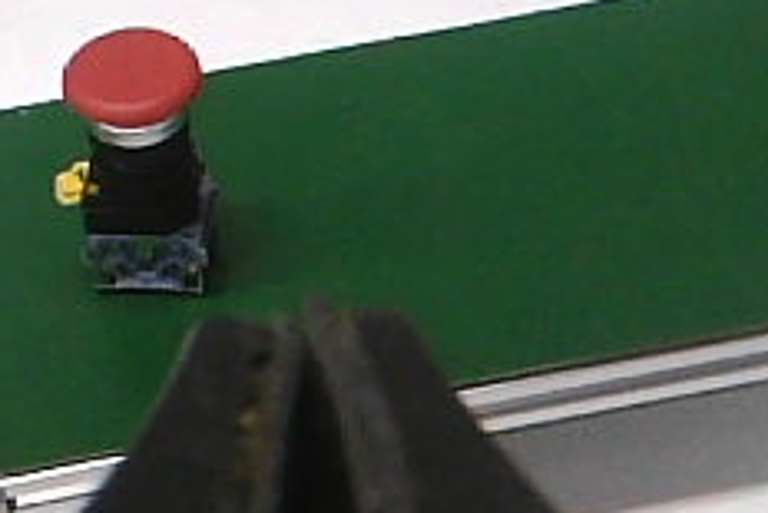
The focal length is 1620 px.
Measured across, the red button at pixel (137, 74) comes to 3.6 cm.
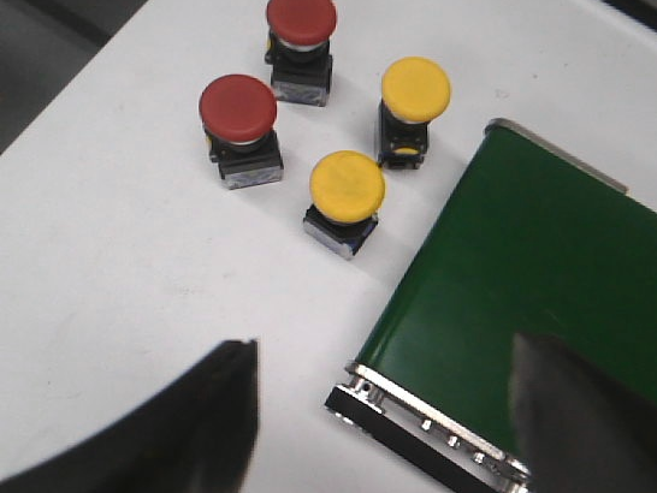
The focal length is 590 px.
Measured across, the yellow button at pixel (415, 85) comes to 3.7 cm.
